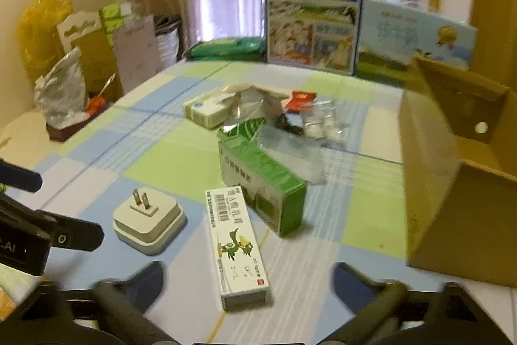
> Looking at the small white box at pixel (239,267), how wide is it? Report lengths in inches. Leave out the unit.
1.5
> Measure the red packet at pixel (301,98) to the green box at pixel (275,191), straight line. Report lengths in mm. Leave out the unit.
283
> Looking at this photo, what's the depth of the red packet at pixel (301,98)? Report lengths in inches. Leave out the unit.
18.7
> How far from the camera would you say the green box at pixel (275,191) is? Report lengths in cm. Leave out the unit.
25.8
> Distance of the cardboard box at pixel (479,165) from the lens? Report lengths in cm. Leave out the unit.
16.1
